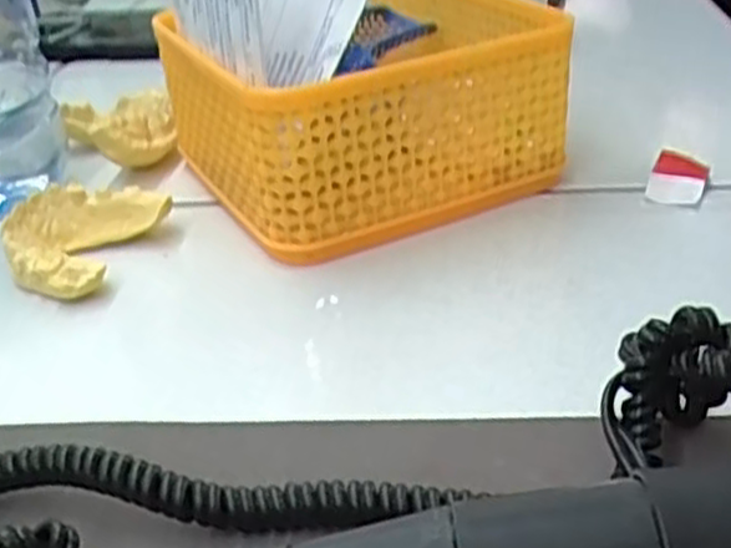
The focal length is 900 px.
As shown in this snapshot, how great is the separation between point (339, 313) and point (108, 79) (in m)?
0.309

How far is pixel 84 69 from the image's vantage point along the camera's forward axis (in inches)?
21.13

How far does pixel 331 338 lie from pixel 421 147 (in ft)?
0.255

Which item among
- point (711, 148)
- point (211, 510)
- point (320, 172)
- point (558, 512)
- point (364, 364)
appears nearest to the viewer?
point (558, 512)

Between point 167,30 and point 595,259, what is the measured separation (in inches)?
7.45

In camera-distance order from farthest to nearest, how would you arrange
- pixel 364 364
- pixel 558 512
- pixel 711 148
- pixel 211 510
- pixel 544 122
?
1. pixel 711 148
2. pixel 544 122
3. pixel 364 364
4. pixel 211 510
5. pixel 558 512

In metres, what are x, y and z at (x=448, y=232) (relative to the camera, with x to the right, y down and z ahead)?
(0.030, -0.015, 0.326)

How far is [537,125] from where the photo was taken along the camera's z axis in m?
0.334

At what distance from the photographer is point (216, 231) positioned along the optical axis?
0.338m

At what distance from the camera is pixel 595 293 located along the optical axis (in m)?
0.287

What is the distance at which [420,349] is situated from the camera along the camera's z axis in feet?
0.882

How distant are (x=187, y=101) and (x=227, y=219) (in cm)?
5.0

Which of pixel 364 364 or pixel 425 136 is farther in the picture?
pixel 425 136

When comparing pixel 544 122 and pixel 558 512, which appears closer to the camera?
pixel 558 512

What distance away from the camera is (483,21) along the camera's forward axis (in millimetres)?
381

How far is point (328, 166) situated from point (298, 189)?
1.3cm

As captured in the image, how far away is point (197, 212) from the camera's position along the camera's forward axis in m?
0.357

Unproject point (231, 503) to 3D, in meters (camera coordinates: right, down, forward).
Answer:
(-0.030, 0.052, 0.204)

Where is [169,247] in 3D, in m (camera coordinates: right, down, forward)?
(-0.073, -0.010, 0.335)

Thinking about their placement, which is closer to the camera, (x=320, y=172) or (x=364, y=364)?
(x=364, y=364)

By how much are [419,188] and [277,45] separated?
0.076 meters

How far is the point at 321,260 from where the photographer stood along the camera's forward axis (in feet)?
1.030

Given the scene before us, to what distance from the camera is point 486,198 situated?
337 millimetres
